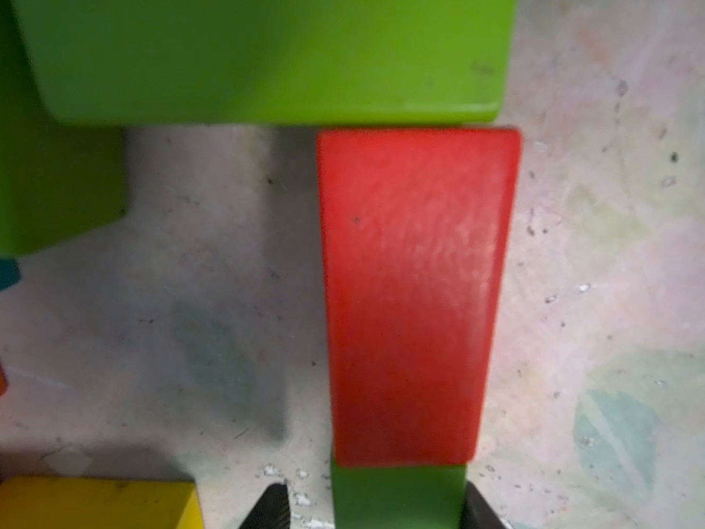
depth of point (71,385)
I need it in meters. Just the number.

0.099

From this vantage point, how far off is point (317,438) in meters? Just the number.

0.104

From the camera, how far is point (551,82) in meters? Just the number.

0.069

